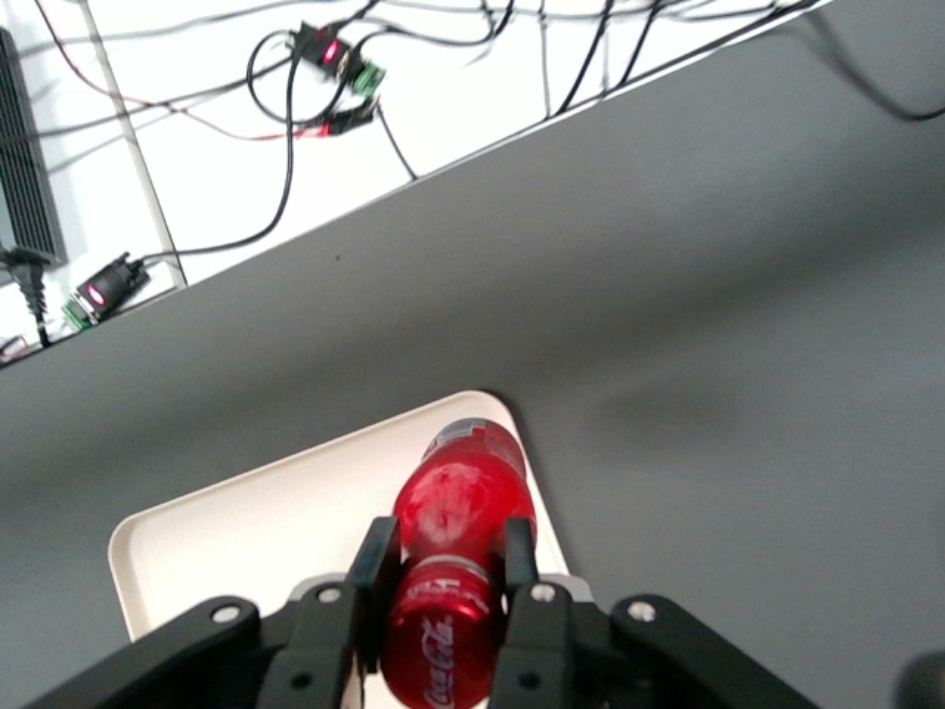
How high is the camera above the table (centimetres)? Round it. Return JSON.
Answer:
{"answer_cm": 45}
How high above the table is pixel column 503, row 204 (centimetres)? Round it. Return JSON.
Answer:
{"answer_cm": 0}
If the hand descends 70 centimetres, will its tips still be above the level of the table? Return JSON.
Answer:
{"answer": false}
